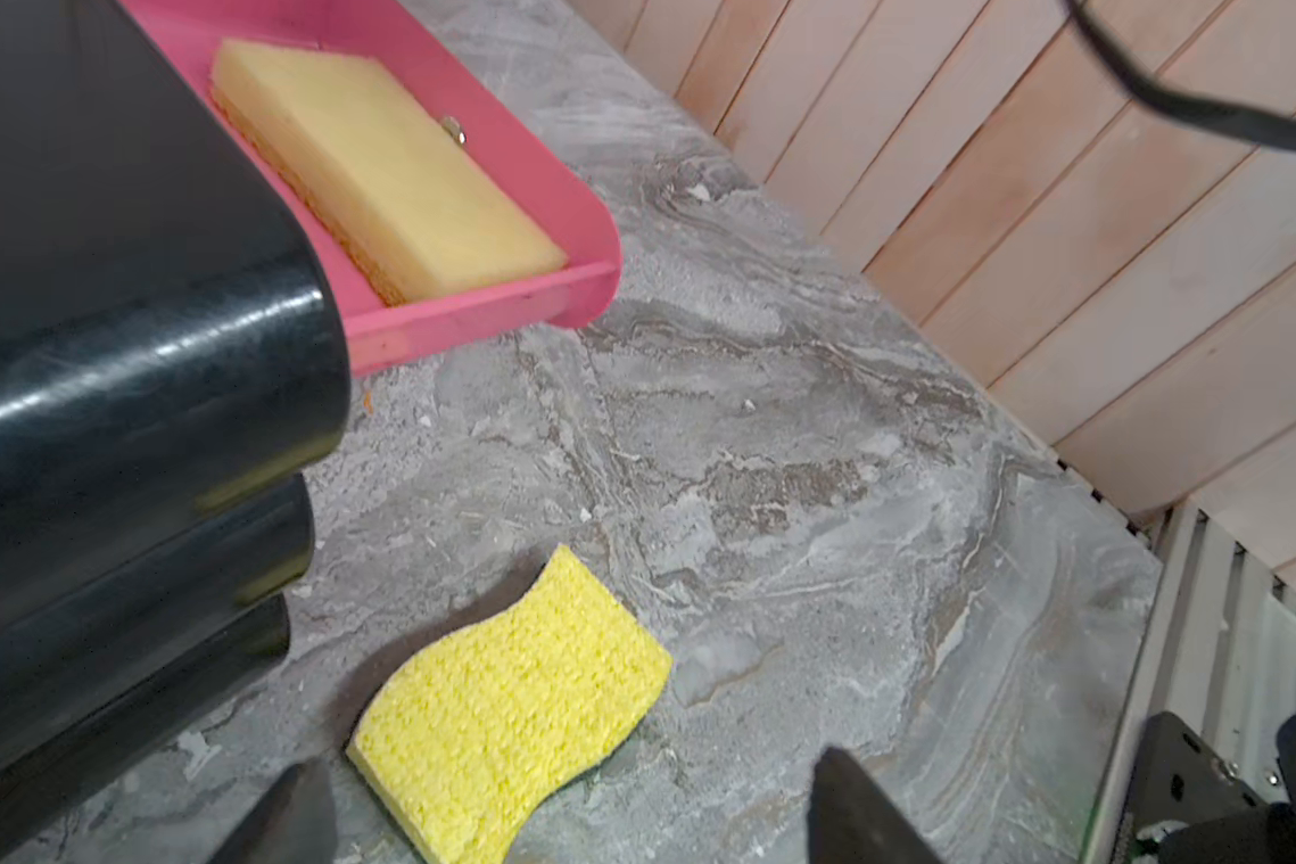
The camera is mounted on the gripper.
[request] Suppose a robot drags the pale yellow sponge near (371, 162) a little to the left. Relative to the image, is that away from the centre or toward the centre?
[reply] Away from the centre
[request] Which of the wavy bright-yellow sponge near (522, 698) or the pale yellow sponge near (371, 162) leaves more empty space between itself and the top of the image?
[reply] The wavy bright-yellow sponge
